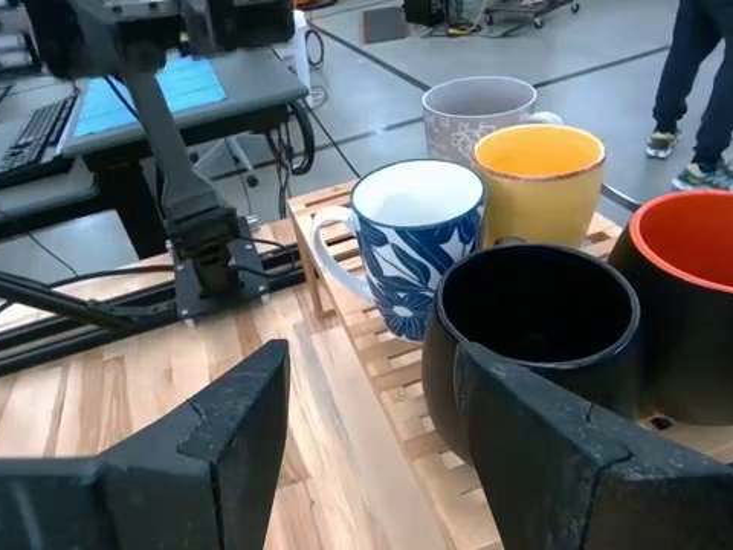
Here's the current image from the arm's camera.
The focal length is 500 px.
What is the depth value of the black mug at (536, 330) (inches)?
11.2 in
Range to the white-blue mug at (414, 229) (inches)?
11.5 in
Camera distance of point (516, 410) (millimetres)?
79 mm
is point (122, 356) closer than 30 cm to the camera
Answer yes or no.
no
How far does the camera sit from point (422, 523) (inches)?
17.0 in
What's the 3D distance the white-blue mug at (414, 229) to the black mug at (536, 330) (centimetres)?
8.8 cm
